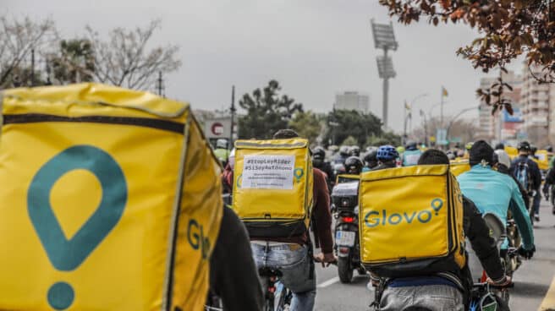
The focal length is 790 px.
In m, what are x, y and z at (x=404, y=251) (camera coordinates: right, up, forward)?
(0.66, -0.49, 4.07)

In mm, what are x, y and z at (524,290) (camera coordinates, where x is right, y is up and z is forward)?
(3018, -1651, 9656)

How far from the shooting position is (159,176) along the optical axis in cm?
179

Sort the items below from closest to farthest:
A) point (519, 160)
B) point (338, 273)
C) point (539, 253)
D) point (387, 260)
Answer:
point (387, 260) → point (338, 273) → point (539, 253) → point (519, 160)

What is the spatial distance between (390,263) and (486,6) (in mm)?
1396

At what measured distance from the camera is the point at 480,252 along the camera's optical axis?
15.1 ft

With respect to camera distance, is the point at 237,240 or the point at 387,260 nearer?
the point at 237,240

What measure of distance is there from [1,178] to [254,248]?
3628 mm

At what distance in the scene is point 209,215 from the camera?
6.31ft

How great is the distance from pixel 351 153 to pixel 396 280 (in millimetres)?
14169

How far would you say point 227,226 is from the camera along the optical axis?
2.08m

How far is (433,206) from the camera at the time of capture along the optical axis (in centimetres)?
404

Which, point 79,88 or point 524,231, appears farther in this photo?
point 524,231

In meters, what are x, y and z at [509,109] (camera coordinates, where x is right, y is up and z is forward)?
(1.51, 0.30, 5.13)

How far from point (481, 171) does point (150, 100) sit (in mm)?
4979

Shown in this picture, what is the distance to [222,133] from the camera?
85.4 ft

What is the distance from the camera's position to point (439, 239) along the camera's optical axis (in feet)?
13.2

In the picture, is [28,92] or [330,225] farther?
[330,225]

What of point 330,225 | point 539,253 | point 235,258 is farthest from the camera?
point 539,253

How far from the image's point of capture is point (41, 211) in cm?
182

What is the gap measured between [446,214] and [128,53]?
31.1 m

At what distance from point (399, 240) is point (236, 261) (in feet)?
6.99

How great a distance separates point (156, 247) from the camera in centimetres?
176
